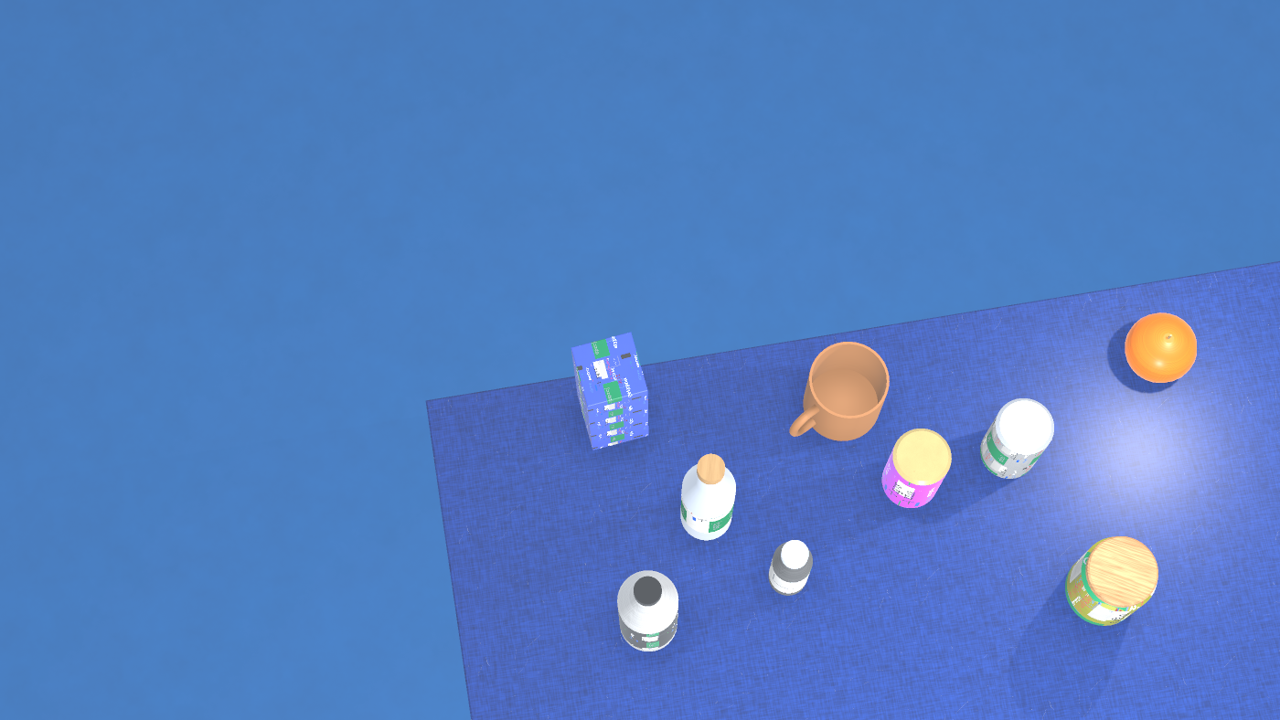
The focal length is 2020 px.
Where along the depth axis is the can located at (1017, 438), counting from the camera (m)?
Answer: 2.27m
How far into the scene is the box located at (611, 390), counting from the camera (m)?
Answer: 2.21m
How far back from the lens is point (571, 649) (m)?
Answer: 2.32m
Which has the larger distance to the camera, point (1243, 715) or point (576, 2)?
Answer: Point (576, 2)
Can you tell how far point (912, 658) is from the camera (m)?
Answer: 2.32m
